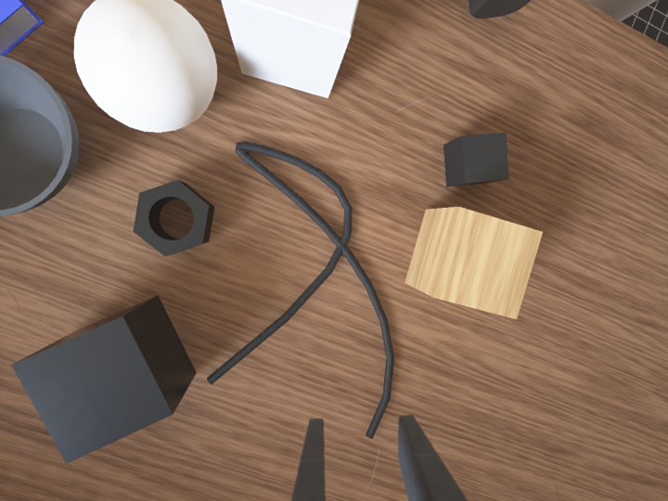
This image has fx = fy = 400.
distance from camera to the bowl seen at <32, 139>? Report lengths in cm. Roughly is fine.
23 cm.
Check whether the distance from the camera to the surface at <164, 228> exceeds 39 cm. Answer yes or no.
No.
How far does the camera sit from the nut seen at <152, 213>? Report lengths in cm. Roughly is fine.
23 cm.
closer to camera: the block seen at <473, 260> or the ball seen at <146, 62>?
The ball.
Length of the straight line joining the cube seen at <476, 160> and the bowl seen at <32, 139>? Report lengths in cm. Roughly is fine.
26 cm.
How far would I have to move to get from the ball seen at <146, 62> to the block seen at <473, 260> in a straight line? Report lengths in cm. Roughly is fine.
19 cm.
